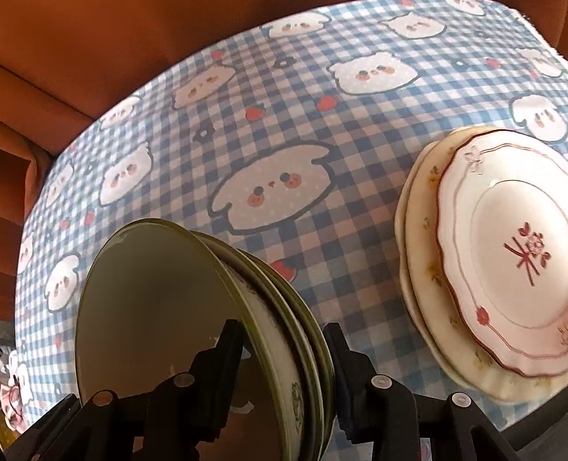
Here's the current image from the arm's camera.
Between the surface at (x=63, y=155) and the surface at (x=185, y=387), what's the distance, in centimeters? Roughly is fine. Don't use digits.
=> Sixty centimetres
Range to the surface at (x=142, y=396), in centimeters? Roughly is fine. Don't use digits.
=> Seven centimetres
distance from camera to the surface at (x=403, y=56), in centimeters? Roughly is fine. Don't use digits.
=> Twenty-seven centimetres
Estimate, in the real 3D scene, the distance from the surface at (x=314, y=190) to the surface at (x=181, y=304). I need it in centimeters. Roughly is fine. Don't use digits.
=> Fifteen centimetres
